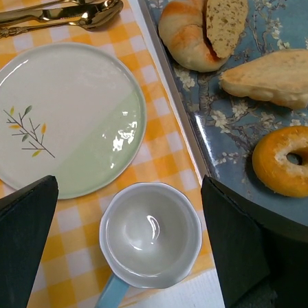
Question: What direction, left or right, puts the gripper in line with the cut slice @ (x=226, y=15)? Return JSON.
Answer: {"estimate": "right"}

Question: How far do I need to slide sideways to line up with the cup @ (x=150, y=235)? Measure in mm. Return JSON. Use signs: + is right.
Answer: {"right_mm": 18}

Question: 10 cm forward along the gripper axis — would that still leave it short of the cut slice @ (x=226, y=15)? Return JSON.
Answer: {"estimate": true}

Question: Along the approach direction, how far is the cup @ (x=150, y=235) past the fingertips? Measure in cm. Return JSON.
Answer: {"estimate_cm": 3.8}

